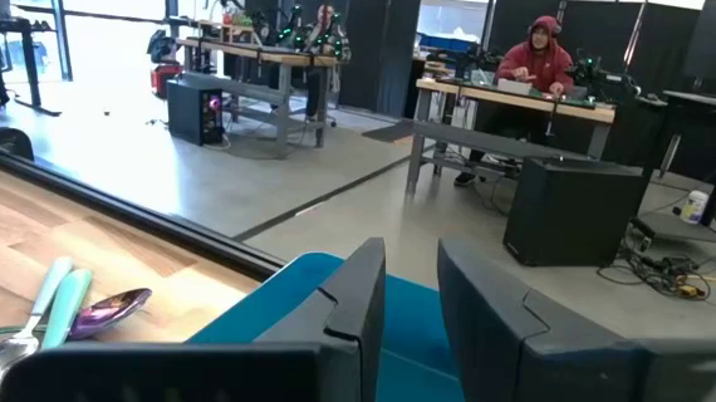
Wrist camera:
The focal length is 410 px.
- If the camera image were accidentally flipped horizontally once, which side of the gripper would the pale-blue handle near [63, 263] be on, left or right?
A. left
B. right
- B.
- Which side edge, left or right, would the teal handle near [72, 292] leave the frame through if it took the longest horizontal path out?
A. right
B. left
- A.
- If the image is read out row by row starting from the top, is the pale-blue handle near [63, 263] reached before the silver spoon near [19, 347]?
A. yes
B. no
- A.
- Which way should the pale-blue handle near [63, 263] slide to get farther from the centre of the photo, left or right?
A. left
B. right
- A.
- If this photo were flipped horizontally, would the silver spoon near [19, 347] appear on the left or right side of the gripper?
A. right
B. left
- A.
